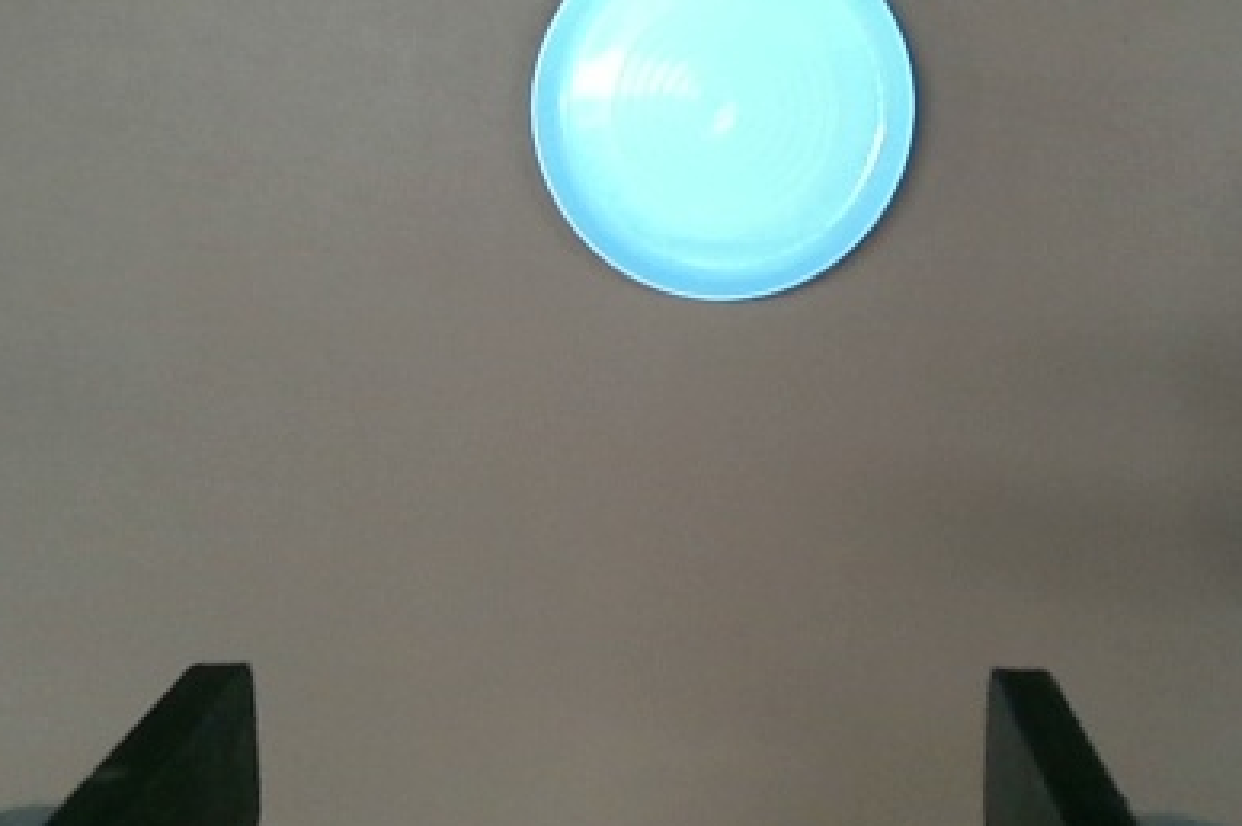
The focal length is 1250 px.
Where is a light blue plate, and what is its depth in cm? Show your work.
Pixel: (721, 88)
Edges: (532, 107), (913, 107)
Size in pixels = 913 - 532 = 381 px
True size ≈ 18.7 cm
Depth = focal length * true size / size in pixels = 1250 * 18.7 / 381 = 61.4 cm
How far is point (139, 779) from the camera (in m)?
0.12
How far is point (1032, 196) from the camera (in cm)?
60.9
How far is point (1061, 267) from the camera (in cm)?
61.0
